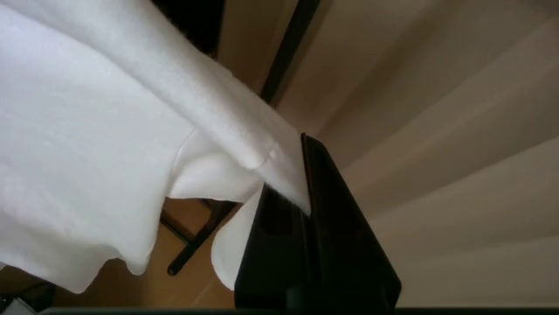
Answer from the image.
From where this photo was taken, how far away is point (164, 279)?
Around 38.9in

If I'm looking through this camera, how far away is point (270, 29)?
Around 21.3in

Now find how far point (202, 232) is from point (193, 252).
Around 3.1in

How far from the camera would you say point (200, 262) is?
Around 41.2in

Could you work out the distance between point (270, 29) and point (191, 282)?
Around 34.9in

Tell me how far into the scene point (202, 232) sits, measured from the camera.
Around 42.4in

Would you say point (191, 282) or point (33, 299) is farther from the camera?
Point (191, 282)

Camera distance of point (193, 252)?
Around 41.0in

